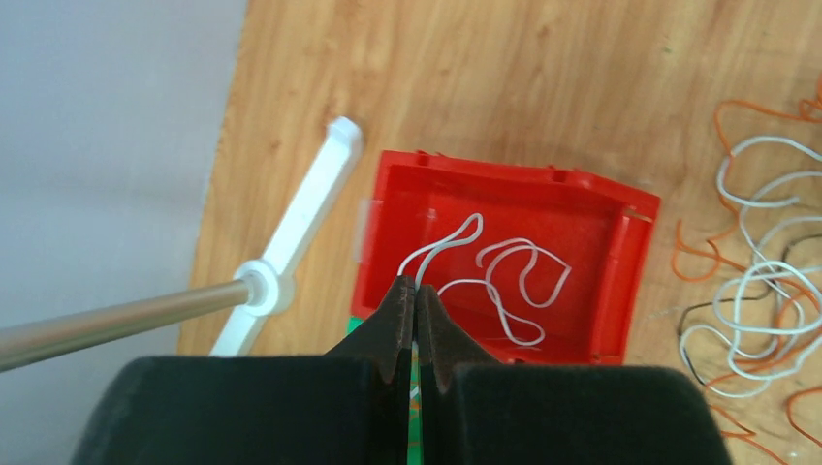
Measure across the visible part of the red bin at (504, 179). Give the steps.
Physical size ≈ 18.1 cm
Edges: (366, 230), (638, 285)
Apparent size = √((638 - 366)² + (285 - 230)²) = 278 px
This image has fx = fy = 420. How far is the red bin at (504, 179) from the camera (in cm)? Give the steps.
Depth = focal length × physical size / apparent size = 420 × 18.1 / 278 = 27.3 cm
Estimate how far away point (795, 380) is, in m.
0.253
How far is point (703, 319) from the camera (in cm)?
27.4
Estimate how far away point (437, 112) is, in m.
0.359
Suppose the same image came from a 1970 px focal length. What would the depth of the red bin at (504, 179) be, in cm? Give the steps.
Depth = focal length × physical size / apparent size = 1970 × 18.1 / 278 = 128.3 cm
